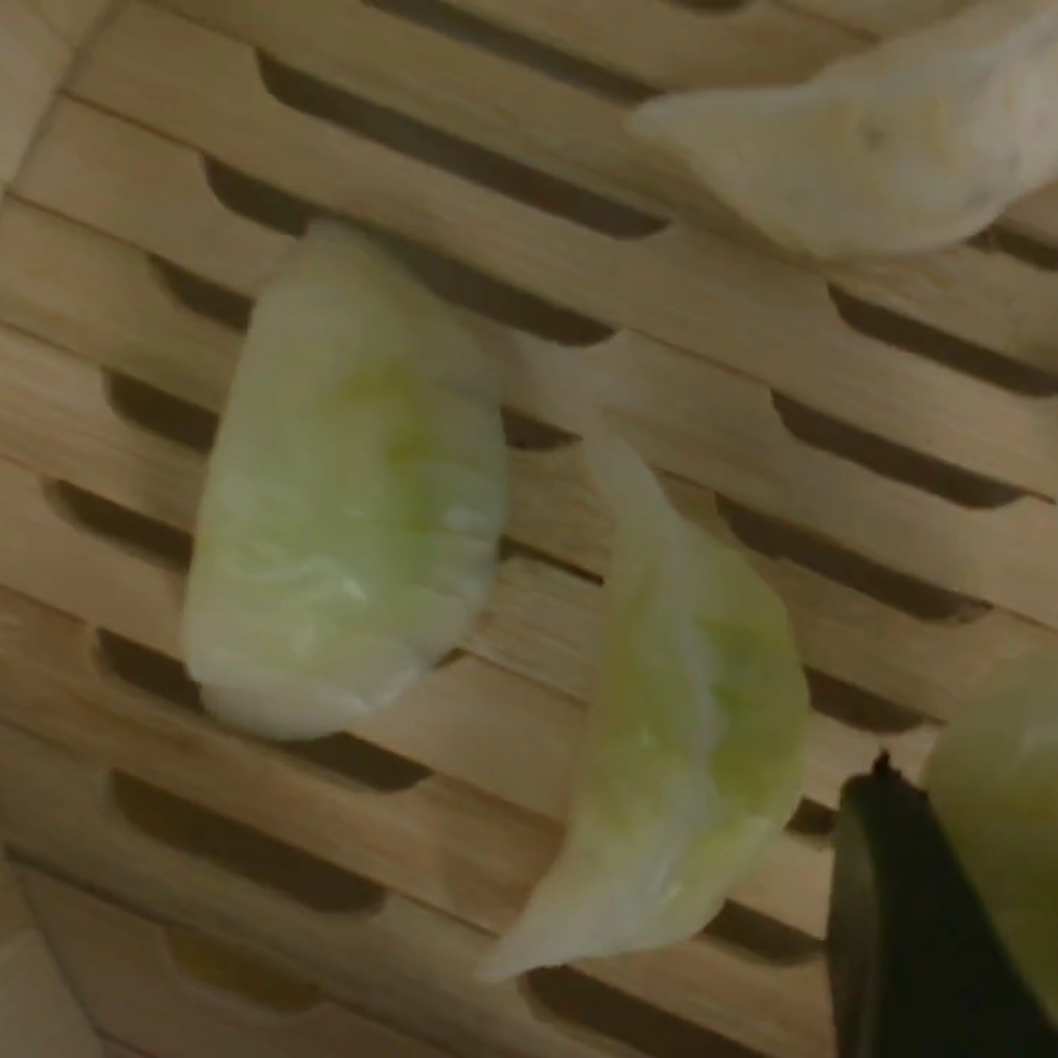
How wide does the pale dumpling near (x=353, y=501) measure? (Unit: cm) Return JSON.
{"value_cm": 3.2}
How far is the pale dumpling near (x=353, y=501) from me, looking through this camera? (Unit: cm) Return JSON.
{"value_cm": 13.2}
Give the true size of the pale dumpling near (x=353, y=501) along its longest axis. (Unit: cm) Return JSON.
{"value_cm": 5.4}
